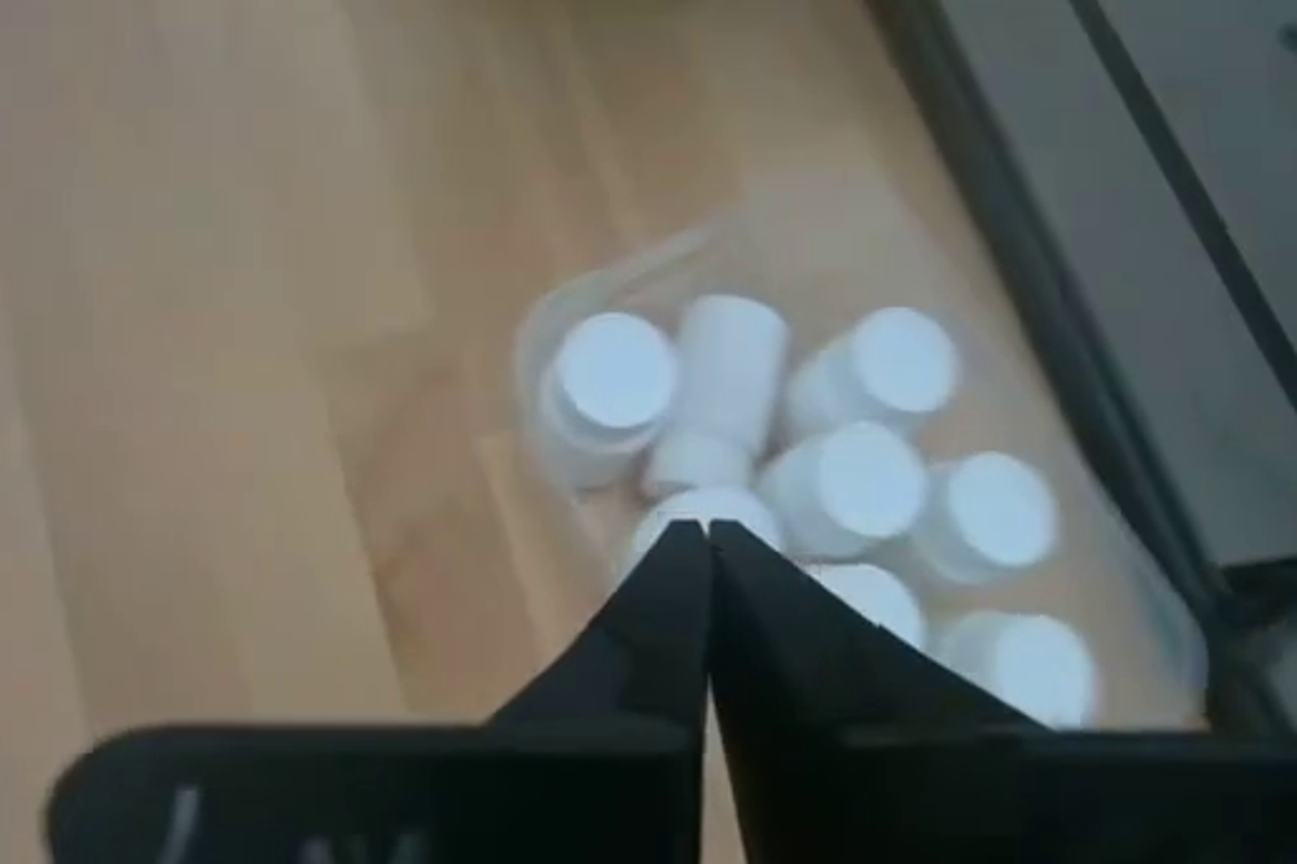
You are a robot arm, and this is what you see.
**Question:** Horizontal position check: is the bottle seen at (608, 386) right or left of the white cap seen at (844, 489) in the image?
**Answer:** left

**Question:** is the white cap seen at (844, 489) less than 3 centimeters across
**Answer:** no

